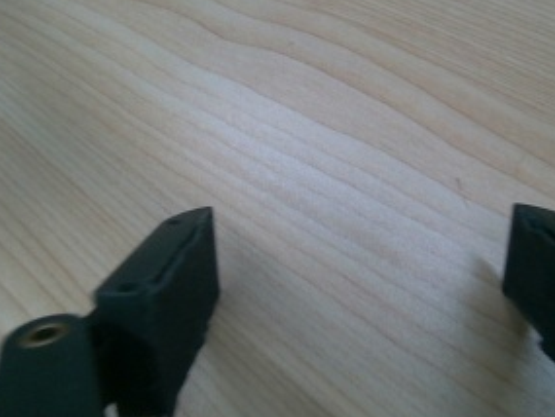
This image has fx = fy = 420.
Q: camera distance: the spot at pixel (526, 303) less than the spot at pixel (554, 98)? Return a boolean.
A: True
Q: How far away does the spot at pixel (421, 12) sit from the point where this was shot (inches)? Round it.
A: Close to 6 inches.
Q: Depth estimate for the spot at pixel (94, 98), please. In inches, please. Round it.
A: Around 6 inches.
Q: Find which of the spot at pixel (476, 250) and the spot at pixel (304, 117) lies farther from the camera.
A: The spot at pixel (304, 117).
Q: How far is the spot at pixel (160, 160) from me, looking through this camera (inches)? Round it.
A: That's 5 inches.
